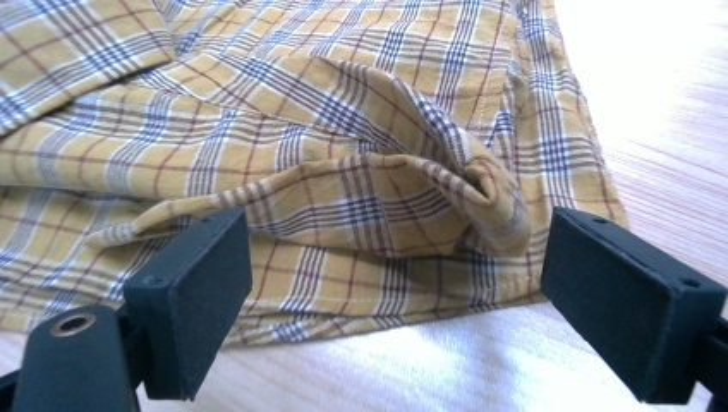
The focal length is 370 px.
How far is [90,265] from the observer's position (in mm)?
136

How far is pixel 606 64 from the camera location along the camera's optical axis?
7.74 inches

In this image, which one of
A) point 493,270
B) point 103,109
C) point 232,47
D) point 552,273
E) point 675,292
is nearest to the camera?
point 675,292

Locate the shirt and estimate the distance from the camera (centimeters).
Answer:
(412,187), 11.5 centimeters

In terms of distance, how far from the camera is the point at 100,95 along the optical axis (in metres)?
0.160

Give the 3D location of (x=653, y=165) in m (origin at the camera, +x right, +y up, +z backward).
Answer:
(0.126, 0.017, -0.161)

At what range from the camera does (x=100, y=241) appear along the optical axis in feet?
0.437

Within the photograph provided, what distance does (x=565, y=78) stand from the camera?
0.615 ft

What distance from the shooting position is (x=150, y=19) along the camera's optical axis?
19.2cm

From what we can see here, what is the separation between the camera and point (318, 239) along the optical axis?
139 millimetres

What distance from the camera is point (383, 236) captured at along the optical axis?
0.130 m

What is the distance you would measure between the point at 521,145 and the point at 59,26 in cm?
21.4

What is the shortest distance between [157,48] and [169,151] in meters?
0.072

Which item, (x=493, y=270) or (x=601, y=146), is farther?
(x=601, y=146)

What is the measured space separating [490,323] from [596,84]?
14.0 centimetres

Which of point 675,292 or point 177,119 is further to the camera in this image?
point 177,119

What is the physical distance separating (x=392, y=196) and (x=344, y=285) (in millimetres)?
38

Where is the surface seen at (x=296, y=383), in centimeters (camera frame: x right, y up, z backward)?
(-2.2, -5.8, -12.2)
